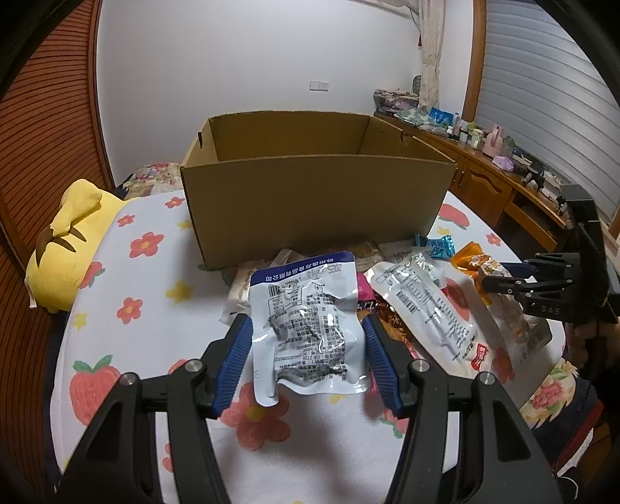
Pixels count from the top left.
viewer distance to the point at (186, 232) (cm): 29.2
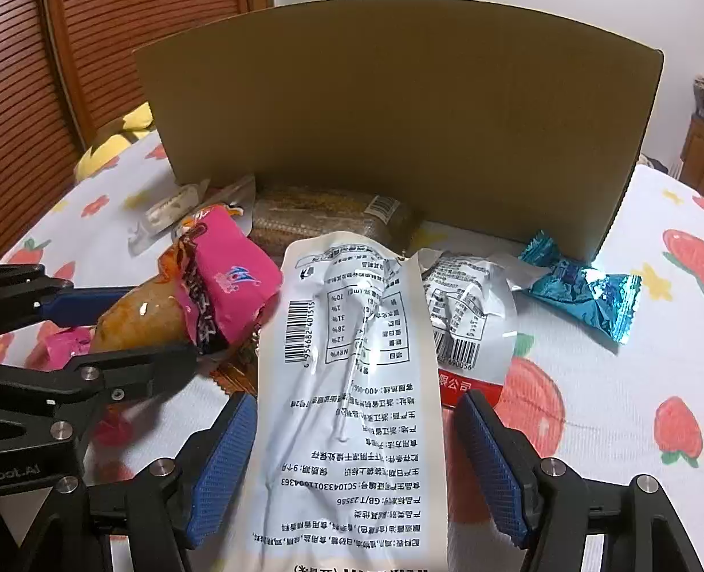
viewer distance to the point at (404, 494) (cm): 9.0
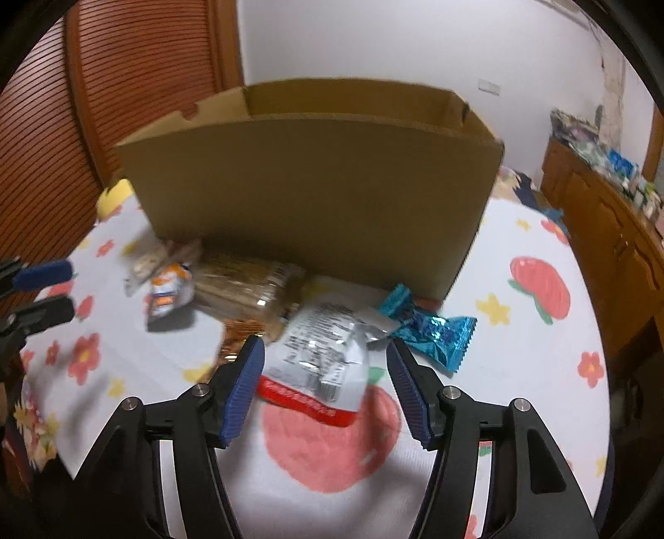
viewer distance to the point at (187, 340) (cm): 16.1
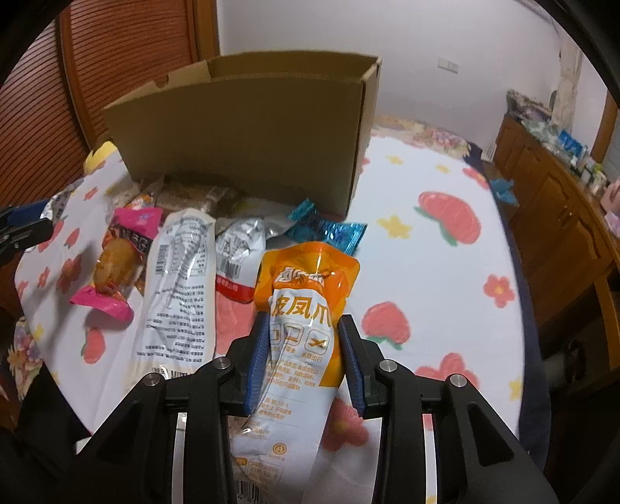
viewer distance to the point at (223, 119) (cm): 15.8
